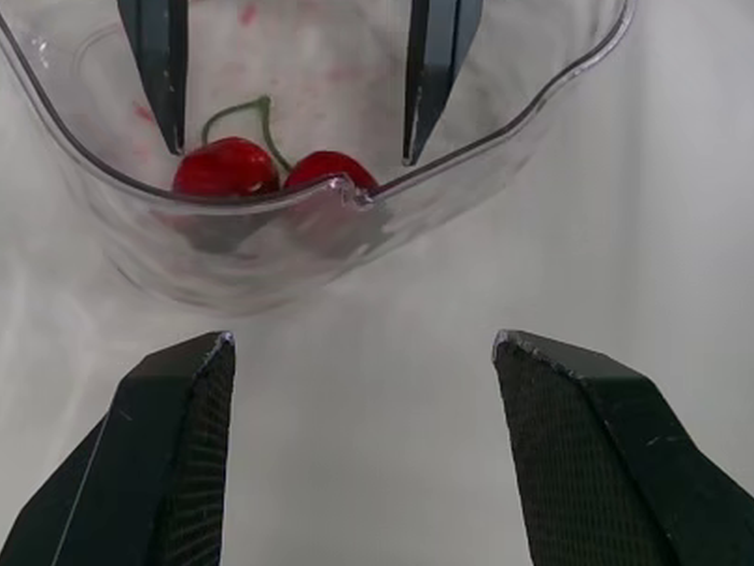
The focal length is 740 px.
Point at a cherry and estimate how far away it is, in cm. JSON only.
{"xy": [228, 169], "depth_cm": 21.7}
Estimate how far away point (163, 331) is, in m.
0.212
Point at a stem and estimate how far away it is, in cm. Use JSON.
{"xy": [262, 103], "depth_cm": 24.8}
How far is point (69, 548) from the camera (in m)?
0.061
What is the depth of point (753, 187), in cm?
26.0
